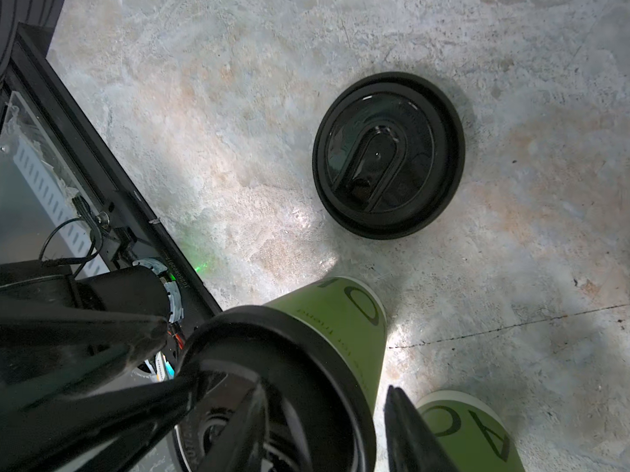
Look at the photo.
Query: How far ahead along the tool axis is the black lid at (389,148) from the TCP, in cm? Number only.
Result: 10
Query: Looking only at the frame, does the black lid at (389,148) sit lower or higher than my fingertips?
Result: higher
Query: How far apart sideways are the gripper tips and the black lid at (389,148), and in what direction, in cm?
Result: right by 4
